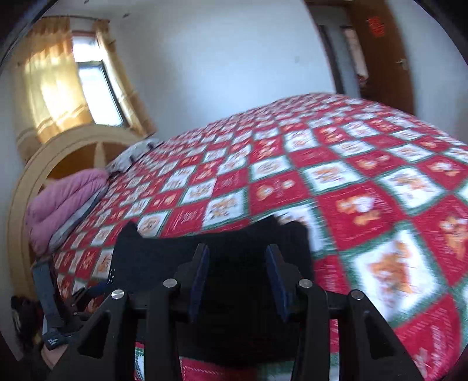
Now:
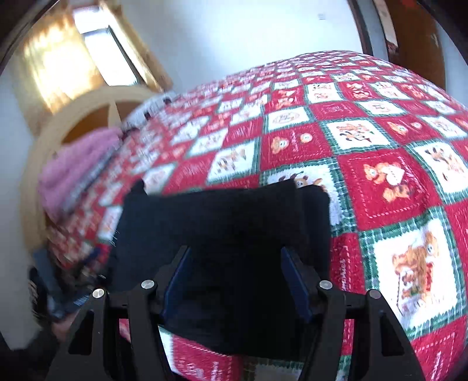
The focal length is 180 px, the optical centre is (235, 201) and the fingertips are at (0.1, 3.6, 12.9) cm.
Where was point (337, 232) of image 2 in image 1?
[321, 256]
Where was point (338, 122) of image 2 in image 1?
[314, 167]
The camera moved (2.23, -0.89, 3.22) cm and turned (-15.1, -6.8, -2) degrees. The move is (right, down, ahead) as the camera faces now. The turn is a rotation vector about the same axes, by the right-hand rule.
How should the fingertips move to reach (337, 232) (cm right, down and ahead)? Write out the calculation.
In image 1: (321, 256)
Lens distortion: too large to triangulate
Estimated depth ≈ 12.7 cm
Right of the camera ≈ 8.2 cm
Down from the camera ≈ 2.5 cm
Offset = (right, down, depth) - fingertips = (8.2, 2.5, 12.7) - (0.1, 3.6, 12.9) = (8.1, -1.1, -0.2) cm
Would the fingertips close on that exact spot? no
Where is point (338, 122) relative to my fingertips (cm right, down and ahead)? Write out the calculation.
In image 1: (314, 167)
Lens distortion: too large to triangulate
Estimated depth ≈ 22.2 cm
Right of the camera ≈ 15.7 cm
Down from the camera ≈ -12.0 cm
Offset = (right, down, depth) - fingertips = (15.7, -12.0, 22.2) - (0.1, 3.6, 12.9) = (15.6, -15.6, 9.3) cm
Would the fingertips close on that exact spot? no
